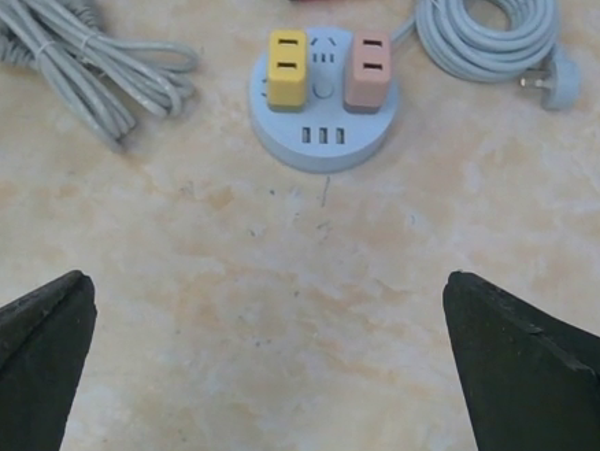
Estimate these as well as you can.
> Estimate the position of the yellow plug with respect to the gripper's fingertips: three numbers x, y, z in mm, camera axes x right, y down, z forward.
(5, -127, 244)
